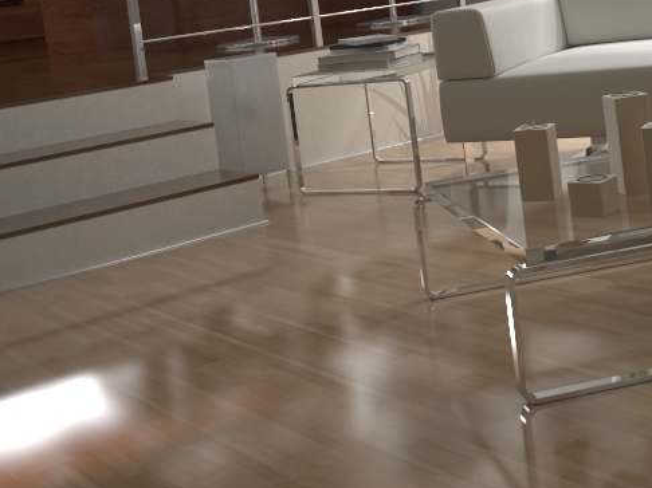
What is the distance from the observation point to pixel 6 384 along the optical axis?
2.47 metres

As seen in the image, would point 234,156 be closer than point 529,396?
No

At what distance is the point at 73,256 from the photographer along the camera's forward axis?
3338 mm

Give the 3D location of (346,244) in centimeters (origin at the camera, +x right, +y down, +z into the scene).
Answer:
(6, 0, 322)

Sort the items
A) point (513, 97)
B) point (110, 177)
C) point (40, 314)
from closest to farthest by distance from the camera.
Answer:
point (40, 314)
point (513, 97)
point (110, 177)

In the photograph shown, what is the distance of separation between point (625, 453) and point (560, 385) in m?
0.29

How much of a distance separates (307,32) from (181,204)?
8.42ft

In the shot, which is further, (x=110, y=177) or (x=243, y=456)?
(x=110, y=177)

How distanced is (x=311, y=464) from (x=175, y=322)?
93cm

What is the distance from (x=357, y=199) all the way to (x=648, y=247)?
1.95m

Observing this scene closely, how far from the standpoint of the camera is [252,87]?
4.07 metres

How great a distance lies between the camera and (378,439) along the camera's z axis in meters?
1.91

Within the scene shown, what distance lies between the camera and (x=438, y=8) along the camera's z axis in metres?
6.31

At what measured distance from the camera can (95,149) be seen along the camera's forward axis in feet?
11.8

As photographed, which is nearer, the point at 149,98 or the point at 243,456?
the point at 243,456

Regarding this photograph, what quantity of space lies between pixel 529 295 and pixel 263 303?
0.62 m

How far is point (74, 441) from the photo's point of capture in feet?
6.90

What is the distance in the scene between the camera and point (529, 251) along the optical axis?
1.90 meters

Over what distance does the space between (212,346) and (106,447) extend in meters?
0.48

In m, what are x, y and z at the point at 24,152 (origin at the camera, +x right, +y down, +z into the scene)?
(-0.91, -0.28, 3.66)

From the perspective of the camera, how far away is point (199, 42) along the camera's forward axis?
5694 mm

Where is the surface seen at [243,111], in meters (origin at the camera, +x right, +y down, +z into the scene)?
(-0.28, -0.45, 4.06)

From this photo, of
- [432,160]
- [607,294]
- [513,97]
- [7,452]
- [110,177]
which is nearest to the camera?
[7,452]
